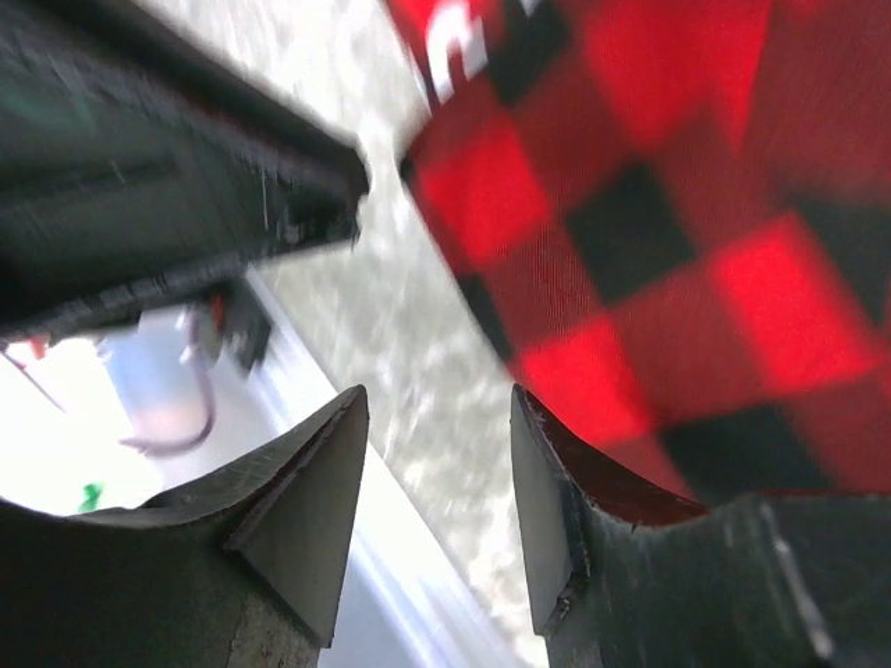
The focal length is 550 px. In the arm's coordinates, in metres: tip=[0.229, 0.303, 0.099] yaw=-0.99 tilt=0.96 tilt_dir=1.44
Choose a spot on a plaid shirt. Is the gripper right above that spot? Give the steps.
Plaid shirt: pixel (648, 181)
Where the gripper would land: (577, 346)
Offset right in the image ≈ 0.020 m
Offset up in the image ≈ 0.056 m
Image right, in the arm's axes = (cos(yaw), sin(yaw)) = (cos(-0.99), sin(-0.99)) = (0.549, -0.836)
Image up, in the arm's axes = (-sin(yaw), cos(yaw)) = (0.836, 0.549)
Move = offset right * image right + offset up * image up = 0.020 * (0.549, -0.836) + 0.056 * (0.836, 0.549) = (0.058, 0.014) m
New position = tip + move = (0.229, 0.303) + (0.058, 0.014) = (0.287, 0.317) m
Distance to move = sqrt(0.058^2 + 0.014^2) = 0.060 m
Lined up (within 0.02 m)? 0.060 >= 0.02, so no
